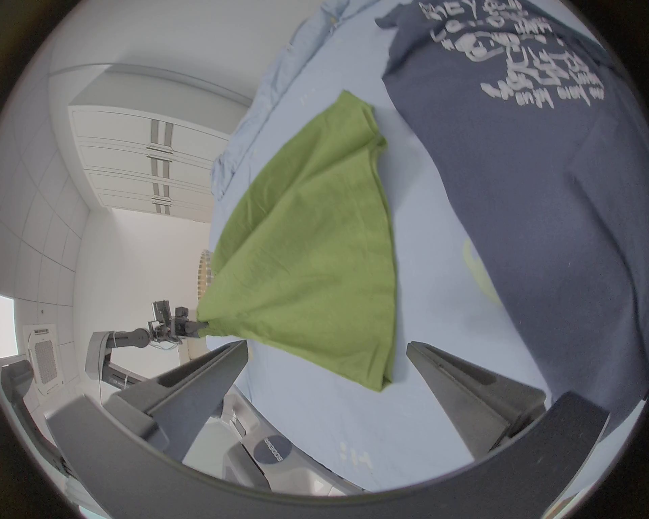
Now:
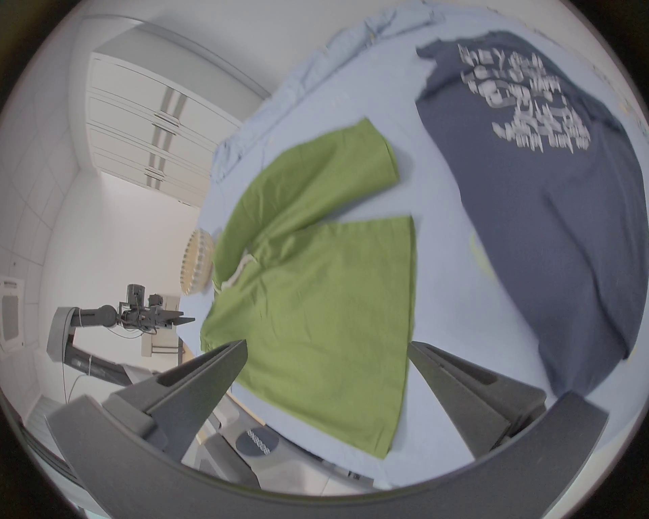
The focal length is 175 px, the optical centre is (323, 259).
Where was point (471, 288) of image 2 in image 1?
[465, 318]
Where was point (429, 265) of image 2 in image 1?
[411, 289]
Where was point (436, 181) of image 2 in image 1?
[413, 173]
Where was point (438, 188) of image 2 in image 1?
[417, 182]
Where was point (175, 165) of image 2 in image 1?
[179, 189]
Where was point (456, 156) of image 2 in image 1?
[434, 134]
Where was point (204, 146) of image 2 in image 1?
[202, 165]
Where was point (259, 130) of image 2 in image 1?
[245, 142]
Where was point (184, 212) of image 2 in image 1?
[198, 231]
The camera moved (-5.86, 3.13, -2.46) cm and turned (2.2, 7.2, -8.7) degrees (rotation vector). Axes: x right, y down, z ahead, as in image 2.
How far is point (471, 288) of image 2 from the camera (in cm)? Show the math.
Match in image 1: (465, 318)
Lens distortion: too large to triangulate
Estimated depth ≈ 13.0 cm
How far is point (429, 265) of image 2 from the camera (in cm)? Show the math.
Match in image 1: (411, 289)
Lens distortion: too large to triangulate
Estimated depth ≈ 16.0 cm
